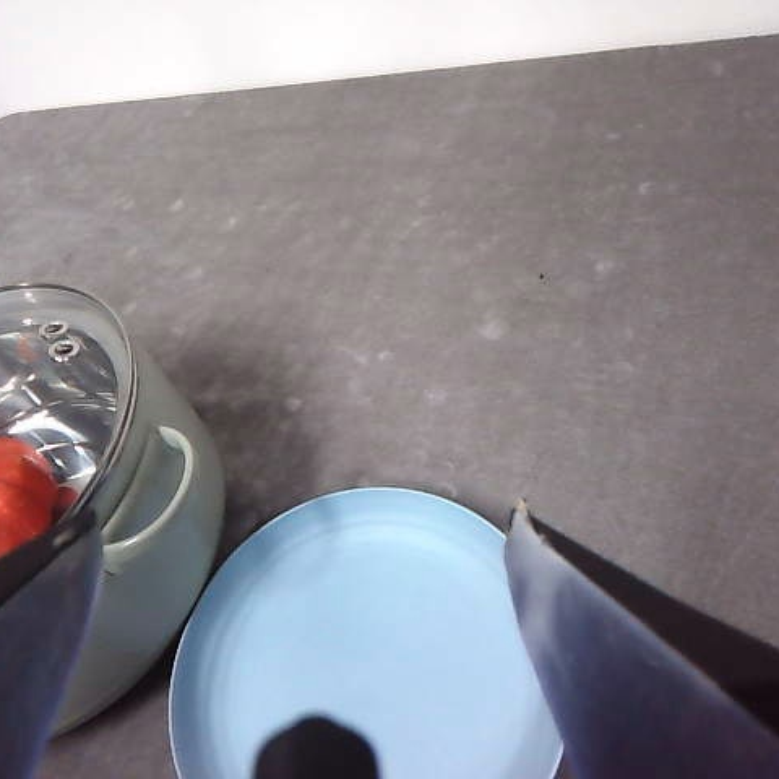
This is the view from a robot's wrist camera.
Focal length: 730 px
hmm, the plate seen at (365,635)... left of my hand or right?
right
Advance the TCP 10 cm along its approach direction: would it remain short of the plate seen at (365,635)? (Y/N)
Y.
In this camera frame, is the plate seen at (365,635) above or below where the gripper is pointing, i.e. should it move up or down?
down
